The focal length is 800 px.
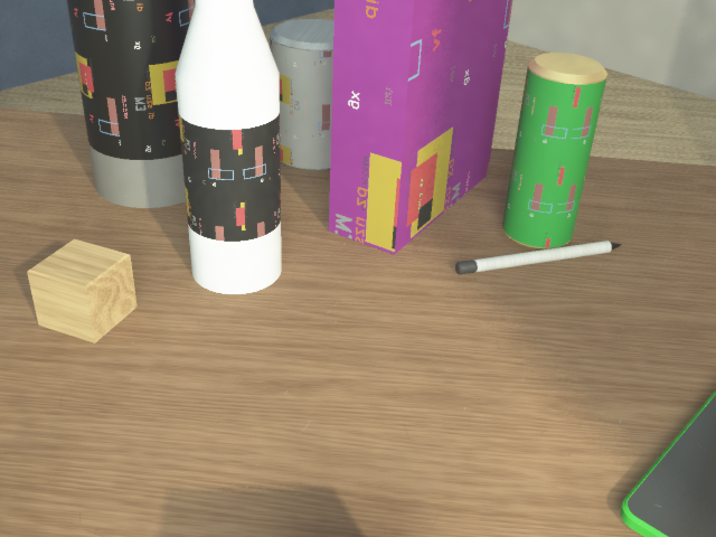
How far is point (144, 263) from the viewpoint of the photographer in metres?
0.550

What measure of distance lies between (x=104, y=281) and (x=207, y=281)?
0.242 feet

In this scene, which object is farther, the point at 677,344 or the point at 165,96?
the point at 165,96

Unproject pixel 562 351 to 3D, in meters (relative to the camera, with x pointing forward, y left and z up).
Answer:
(0.487, -0.125, -0.051)

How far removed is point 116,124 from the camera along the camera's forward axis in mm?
578

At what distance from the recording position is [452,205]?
640 millimetres

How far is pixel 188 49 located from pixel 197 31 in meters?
0.012

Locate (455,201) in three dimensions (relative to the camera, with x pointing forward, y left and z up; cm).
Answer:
(64.2, -7.9, 5.4)

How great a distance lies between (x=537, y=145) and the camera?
1.781 ft

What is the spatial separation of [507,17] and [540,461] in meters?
0.353

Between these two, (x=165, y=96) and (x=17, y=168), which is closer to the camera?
(x=165, y=96)

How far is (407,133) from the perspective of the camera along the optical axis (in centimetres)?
52.5

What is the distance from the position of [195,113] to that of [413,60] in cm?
13.9

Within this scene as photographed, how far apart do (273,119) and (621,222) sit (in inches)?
12.01

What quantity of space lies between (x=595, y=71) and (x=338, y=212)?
20.2cm

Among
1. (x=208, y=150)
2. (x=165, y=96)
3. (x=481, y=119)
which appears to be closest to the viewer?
(x=208, y=150)

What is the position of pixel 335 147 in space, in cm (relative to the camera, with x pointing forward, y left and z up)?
(55.7, 1.6, 8.4)

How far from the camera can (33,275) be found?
0.466 metres

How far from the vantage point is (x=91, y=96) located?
1.892 ft

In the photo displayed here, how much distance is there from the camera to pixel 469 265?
1.806 feet

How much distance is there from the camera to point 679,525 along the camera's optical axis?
0.368m

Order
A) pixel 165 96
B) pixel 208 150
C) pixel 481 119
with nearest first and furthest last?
pixel 208 150, pixel 165 96, pixel 481 119

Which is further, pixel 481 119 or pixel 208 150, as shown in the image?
pixel 481 119
